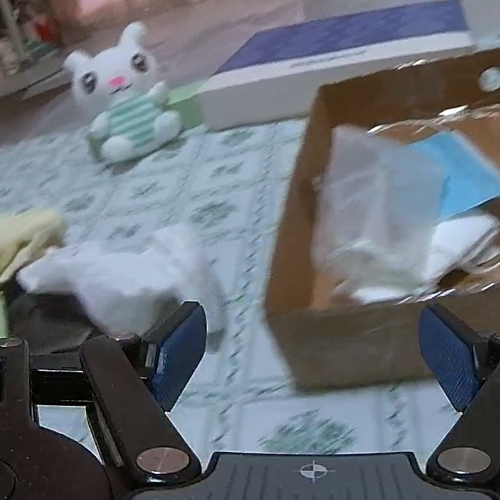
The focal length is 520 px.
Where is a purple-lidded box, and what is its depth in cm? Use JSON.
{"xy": [349, 58], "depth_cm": 60.3}
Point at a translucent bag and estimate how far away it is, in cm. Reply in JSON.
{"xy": [376, 209], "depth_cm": 31.8}
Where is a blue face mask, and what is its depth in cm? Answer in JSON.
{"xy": [466, 175], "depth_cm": 39.9}
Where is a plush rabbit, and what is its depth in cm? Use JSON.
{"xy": [126, 106], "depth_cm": 64.1}
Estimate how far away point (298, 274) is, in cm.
33.3
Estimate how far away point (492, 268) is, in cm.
32.3
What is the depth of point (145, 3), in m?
2.126
